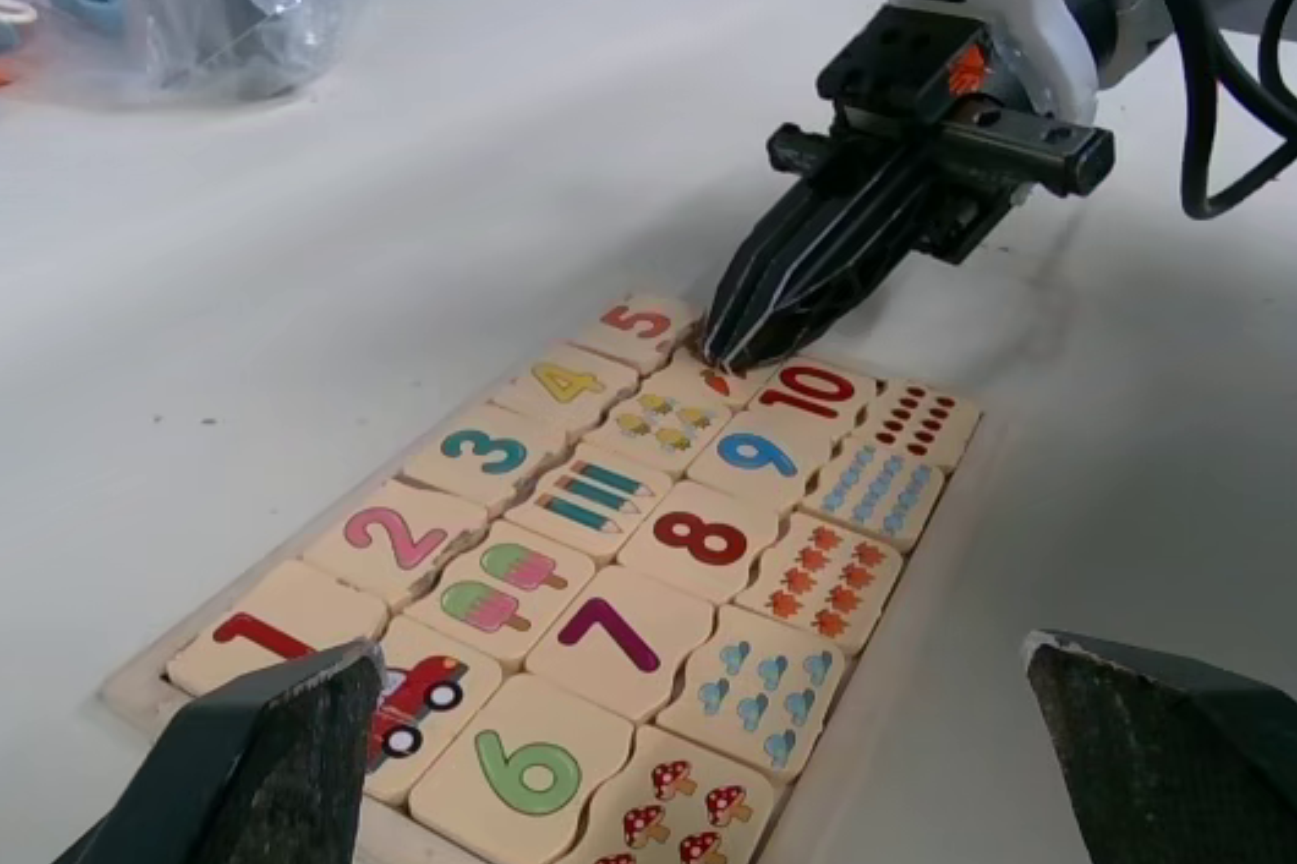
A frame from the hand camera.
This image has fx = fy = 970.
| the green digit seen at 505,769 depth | 16.8 centimetres. |
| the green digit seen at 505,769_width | 1.7 centimetres. |
